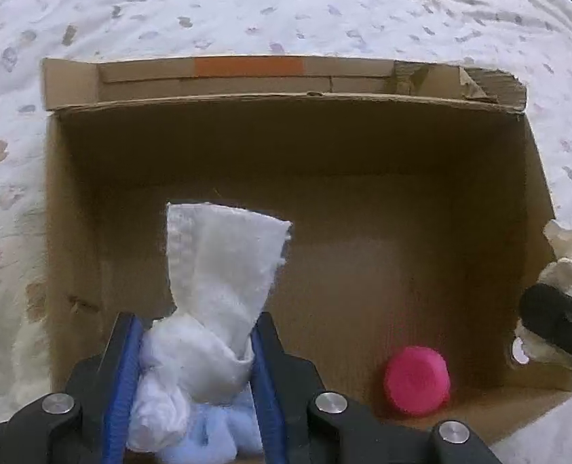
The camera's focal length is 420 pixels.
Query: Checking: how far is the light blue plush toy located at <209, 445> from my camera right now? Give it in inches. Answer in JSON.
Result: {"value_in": 7.3}
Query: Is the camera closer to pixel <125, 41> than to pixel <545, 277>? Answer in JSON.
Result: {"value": false}
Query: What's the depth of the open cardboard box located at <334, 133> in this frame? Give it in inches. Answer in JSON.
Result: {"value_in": 9.2}
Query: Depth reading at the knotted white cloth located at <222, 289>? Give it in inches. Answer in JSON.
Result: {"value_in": 4.4}
